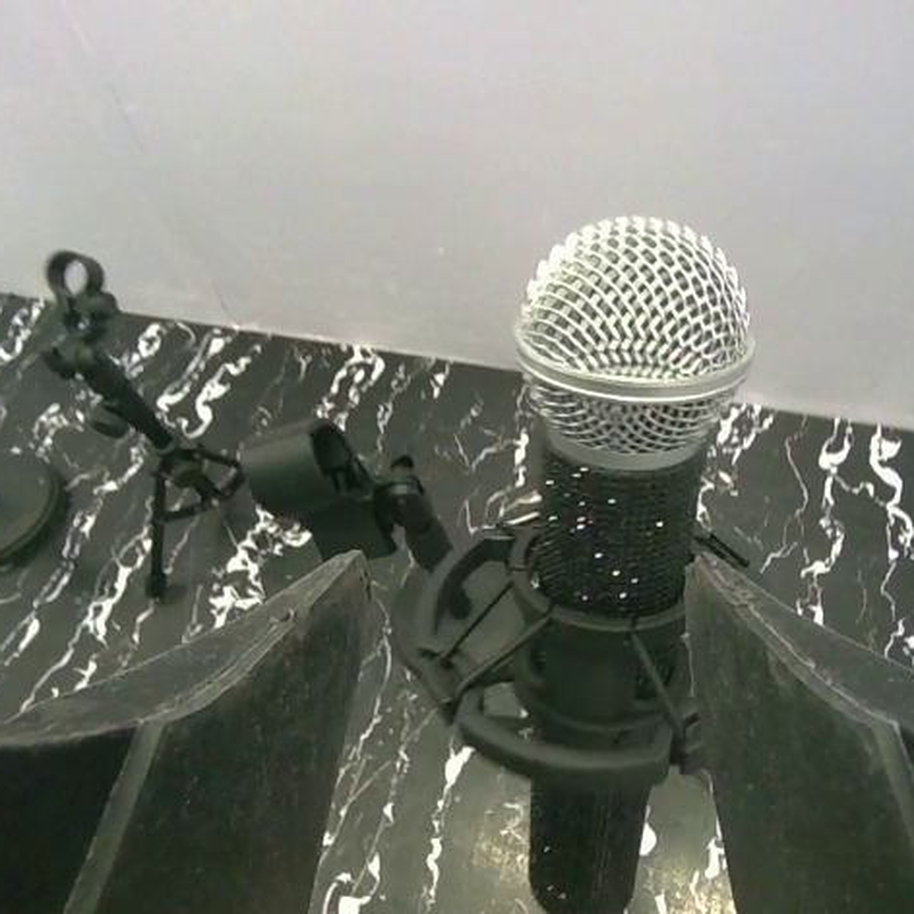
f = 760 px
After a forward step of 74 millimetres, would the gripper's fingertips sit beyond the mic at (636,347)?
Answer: Yes
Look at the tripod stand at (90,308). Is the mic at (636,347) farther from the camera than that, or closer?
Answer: closer
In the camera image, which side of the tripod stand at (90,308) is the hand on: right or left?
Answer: right
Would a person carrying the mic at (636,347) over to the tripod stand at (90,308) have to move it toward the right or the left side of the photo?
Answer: left
